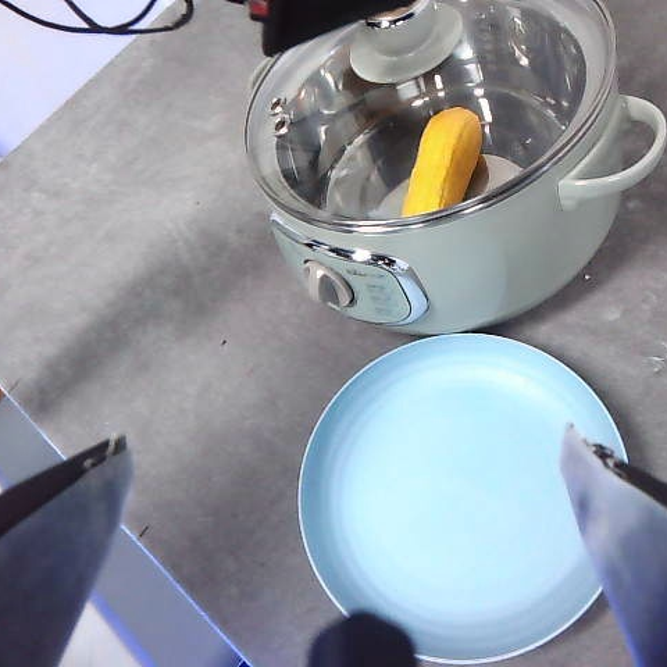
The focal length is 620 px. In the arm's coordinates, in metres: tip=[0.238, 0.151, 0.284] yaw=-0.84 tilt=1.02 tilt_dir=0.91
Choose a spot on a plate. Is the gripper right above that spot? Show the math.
Plate: pixel (453, 492)
Where the gripper would land: (478, 653)
Offset right in the image ≈ -0.006 m
Offset up in the image ≈ 0.090 m
Image right, in the arm's axes = (cos(yaw), sin(yaw)) = (cos(-0.84), sin(-0.84)) = (0.667, -0.745)
Image up, in the arm's axes = (-sin(yaw), cos(yaw)) = (0.745, 0.667)
Move = offset right × image right + offset up × image up = -0.006 × (0.667, -0.745) + 0.090 × (0.745, 0.667) = (0.063, 0.065) m
New position = tip + move = (0.238, 0.151) + (0.063, 0.065) = (0.301, 0.216) m
Length of the move = √(0.063² + 0.065²) = 0.091 m
Lined up (within 0.02 m)? 0.091 ≥ 0.02, so no
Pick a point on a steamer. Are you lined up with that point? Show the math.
Steamer: pixel (453, 236)
Where the gripper would land: (478, 653)
Offset right in the image ≈ 0.021 m, ignoring height (the point only appears left of the landing spot because of the viewpoint)
Offset up in the image ≈ 0.190 m
Image right, in the arm's axes = (cos(yaw), sin(yaw)) = (cos(-0.84), sin(-0.84)) = (0.667, -0.745)
Image up, in the arm's axes = (-sin(yaw), cos(yaw)) = (0.745, 0.667)
Move = offset right × image right + offset up × image up = 0.021 × (0.667, -0.745) + 0.190 × (0.745, 0.667) = (0.156, 0.111) m
New position = tip + move = (0.238, 0.151) + (0.156, 0.111) = (0.394, 0.262) m
Length of the move = √(0.156² + 0.111²) = 0.191 m
Lined up (within 0.02 m)? 0.191 ≥ 0.02, so no
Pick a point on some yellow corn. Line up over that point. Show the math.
Yellow corn: pixel (442, 159)
Where the gripper would land: (478, 653)
Offset right in the image ≈ 0.018 m, ignoring height (the point only appears left of the landing spot because of the viewpoint)
Offset up in the image ≈ 0.288 m
Image right, in the arm's axes = (cos(yaw), sin(yaw)) = (cos(-0.84), sin(-0.84)) = (0.667, -0.745)
Image up, in the arm's axes = (-sin(yaw), cos(yaw)) = (0.745, 0.667)
Move = offset right × image right + offset up × image up = 0.018 × (0.667, -0.745) + 0.288 × (0.745, 0.667) = (0.227, 0.179) m
New position = tip + move = (0.238, 0.151) + (0.227, 0.179) = (0.465, 0.330) m
Length of the move = √(0.227² + 0.179²) = 0.289 m
Lined up before moving (within 0.02 m)? 0.289 ≥ 0.02, so no
